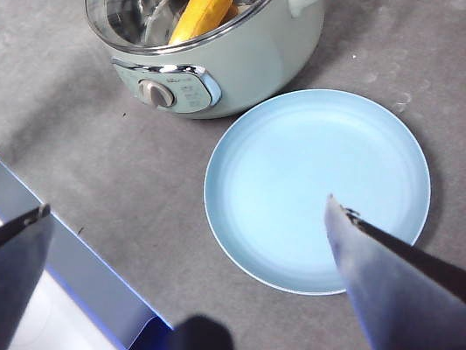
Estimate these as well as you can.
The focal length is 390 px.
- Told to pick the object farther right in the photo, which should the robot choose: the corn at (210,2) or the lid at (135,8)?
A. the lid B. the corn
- B.
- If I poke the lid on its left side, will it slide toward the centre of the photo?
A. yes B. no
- A.
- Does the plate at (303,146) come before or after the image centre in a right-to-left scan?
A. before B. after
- A.
